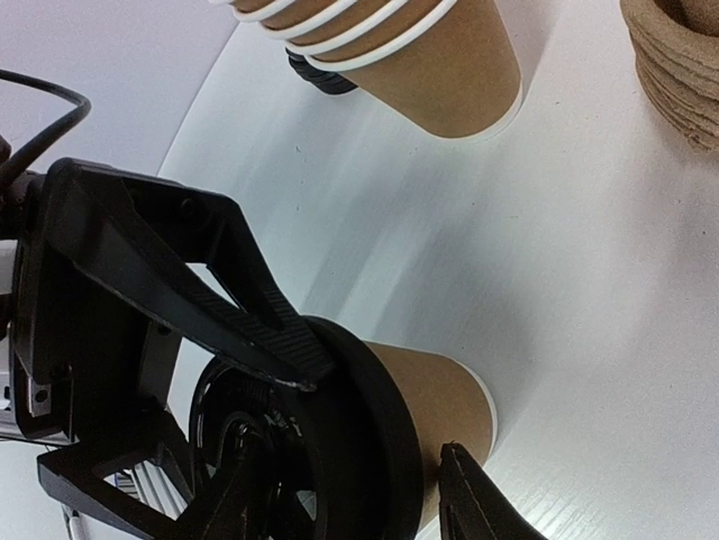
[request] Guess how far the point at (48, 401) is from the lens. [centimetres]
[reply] 10.8 centimetres from the camera.
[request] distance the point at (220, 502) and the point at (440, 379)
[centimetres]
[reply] That's roughly 8.1 centimetres.
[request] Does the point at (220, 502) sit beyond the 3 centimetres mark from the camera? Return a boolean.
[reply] true
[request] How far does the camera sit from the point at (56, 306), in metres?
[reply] Roughly 0.091 metres from the viewpoint.
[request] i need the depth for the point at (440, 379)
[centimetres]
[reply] I'd estimate 12.3 centimetres.
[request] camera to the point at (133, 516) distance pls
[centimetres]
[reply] 8.8 centimetres or so.
